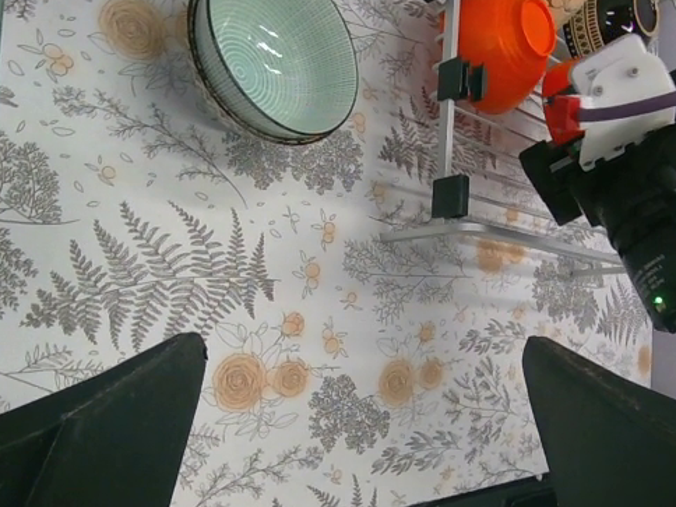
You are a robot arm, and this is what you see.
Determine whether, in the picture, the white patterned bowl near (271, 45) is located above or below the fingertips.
Above

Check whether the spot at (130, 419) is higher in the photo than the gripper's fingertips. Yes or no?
No

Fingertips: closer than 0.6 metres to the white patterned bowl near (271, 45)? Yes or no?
Yes

